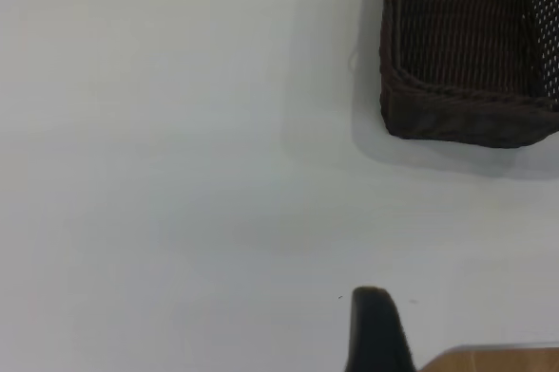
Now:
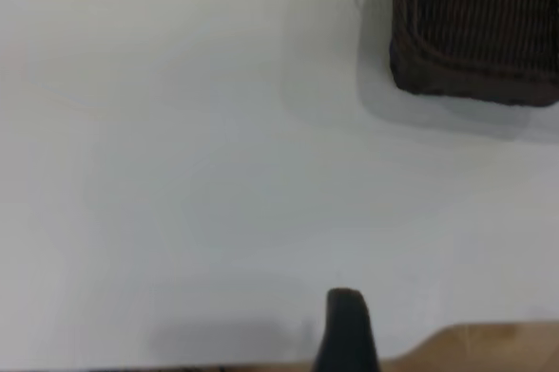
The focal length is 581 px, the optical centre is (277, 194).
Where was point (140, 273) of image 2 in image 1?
[146, 300]
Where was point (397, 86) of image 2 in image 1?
[389, 132]
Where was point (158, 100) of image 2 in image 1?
[170, 146]
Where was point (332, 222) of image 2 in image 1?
[333, 252]
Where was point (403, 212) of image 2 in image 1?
[402, 242]
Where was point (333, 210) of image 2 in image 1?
[334, 241]
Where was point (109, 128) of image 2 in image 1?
[125, 170]
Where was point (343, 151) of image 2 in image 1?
[342, 188]
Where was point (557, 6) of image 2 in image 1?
[529, 65]
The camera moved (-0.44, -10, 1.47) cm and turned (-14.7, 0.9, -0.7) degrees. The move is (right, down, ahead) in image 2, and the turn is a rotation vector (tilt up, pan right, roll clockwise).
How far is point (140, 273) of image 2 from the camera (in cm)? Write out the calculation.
Same point in image 1: (146, 300)
Lens distortion: small
Corrected for the turn = (146, 300) rotated by (14.7, -0.9, 0.7) degrees = (138, 148)
Parallax in y = 148 - 273 = -125 px
Pixels from centre = 148 - 194 = -46 px
Depth = (focal length × move down - pixels from centre × move ahead) / parallax = (581 × (-10) - (-46) × 1.47) / (-125) = (-5810 - (-67.62)) / (-125) = -5742.38 / (-125) = 45.9 cm
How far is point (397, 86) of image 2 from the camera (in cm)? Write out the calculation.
Same point in image 1: (389, 132)
Lens distortion: small
Corrected for the turn = (389, 132) rotated by (14.7, -0.9, 0.7) degrees = (388, -25)
Parallax in y = -25 - 86 = -111 px
Pixels from centre = -25 - 194 = -219 px
Depth = (focal length × move down - pixels from centre × move ahead) / parallax = (581 × (-10) - (-219) × 1.47) / (-111) = (-5810 - (-321.93)) / (-111) = -5488.07 / (-111) = 49.4 cm
